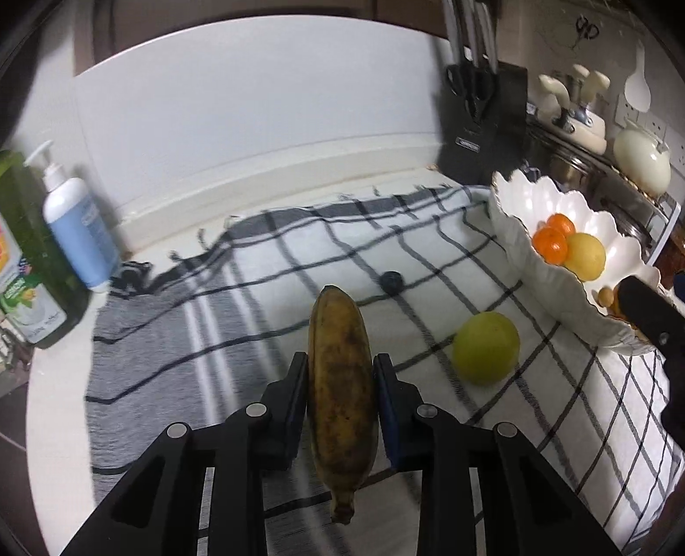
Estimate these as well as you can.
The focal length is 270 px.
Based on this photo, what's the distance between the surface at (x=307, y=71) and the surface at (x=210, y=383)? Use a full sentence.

Measured point to point, the surface at (x=307, y=71) and the surface at (x=210, y=383) are 34.6cm apart.

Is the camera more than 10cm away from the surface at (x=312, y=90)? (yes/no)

yes

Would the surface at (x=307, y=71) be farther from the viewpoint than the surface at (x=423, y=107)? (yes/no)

no

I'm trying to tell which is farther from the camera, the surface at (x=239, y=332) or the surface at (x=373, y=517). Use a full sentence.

Checking the surface at (x=239, y=332) against the surface at (x=373, y=517), the farther from the camera turns out to be the surface at (x=239, y=332).

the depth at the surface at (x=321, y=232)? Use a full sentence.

From the viewpoint of this photo, the surface at (x=321, y=232) is 27.7cm away.

